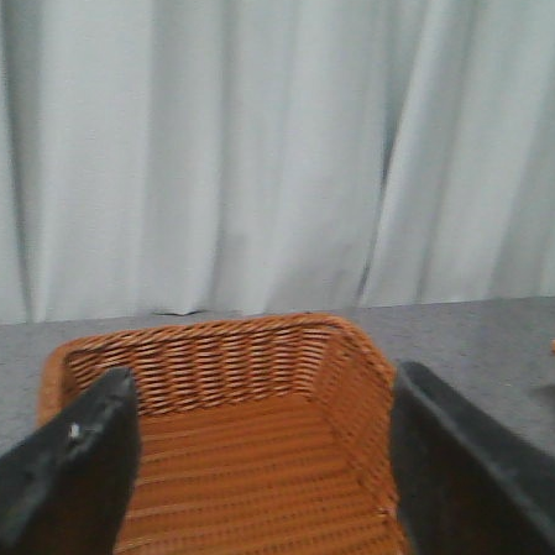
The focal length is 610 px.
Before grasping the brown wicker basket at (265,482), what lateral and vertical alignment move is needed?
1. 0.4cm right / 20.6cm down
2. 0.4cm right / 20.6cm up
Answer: 1
